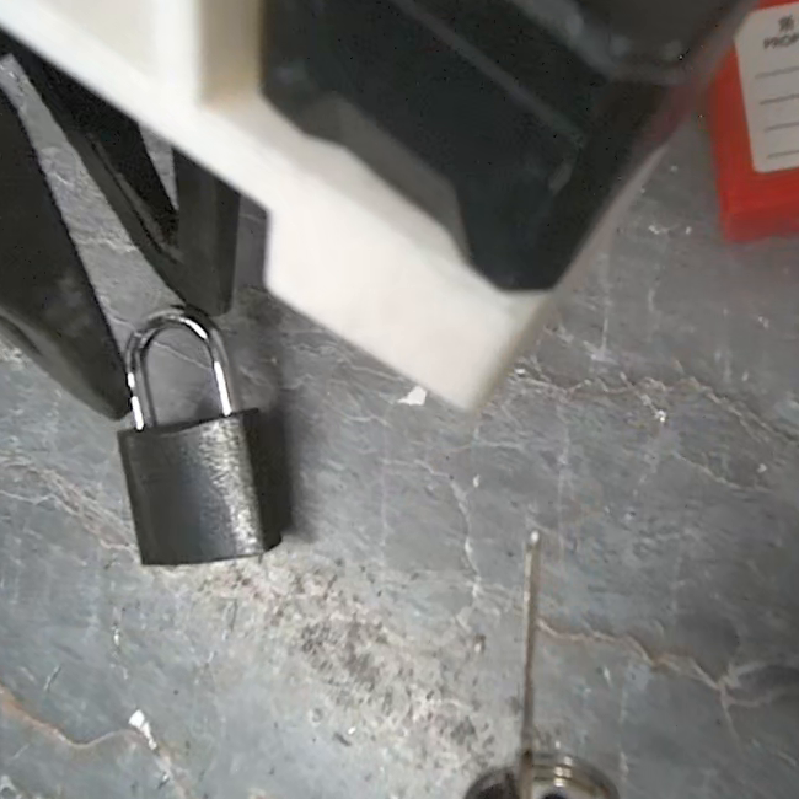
- Would a gripper nudging the black padlock at (208, 498) straight to the image's vertical midline push it left or right?
A: left
B: right
- B
- For the shortest reach from an image edge to the black padlock at (208, 498), should the arm enter from the left or right edge?
A: right
B: left
- B
